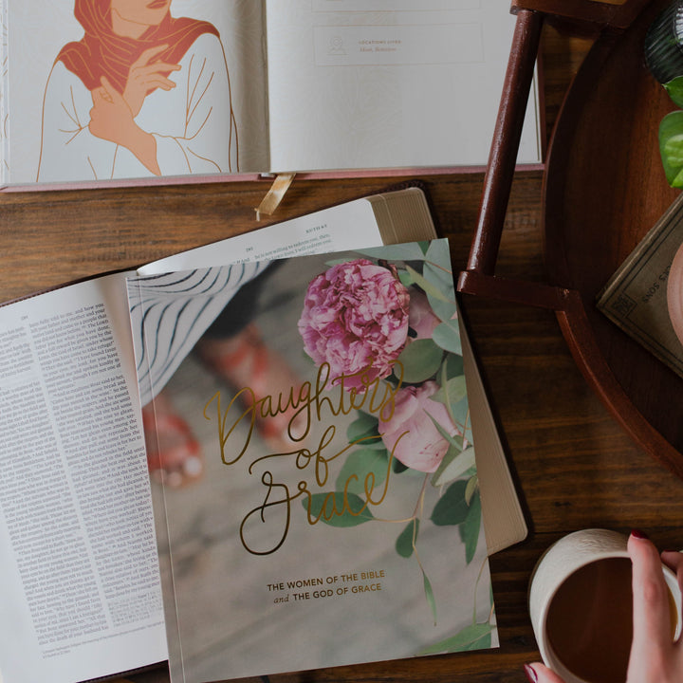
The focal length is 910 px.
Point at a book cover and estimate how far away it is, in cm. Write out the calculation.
Location: (314, 464)
Edge pixels: (291, 259), (333, 665)
Apparent size = sqrt((333 - 291)^2 + (665 - 259)^2) = 408 px
True size ≈ 23.3 cm
Depth = focal length * true size / apparent size = 910 * 23.3 / 408 = 52.0 cm
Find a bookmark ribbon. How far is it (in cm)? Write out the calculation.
Location: (275, 194)
Edge pixels: (257, 219), (290, 173)
Apparent size = sqrt((290 - 257)^2 + (219 - 173)^2) = 57 px
True size ≈ 3.4 cm
Depth = focal length * true size / apparent size = 910 * 3.4 / 57 = 54.3 cm
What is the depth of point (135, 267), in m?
0.541
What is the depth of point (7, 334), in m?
0.533
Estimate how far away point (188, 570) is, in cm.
51.5
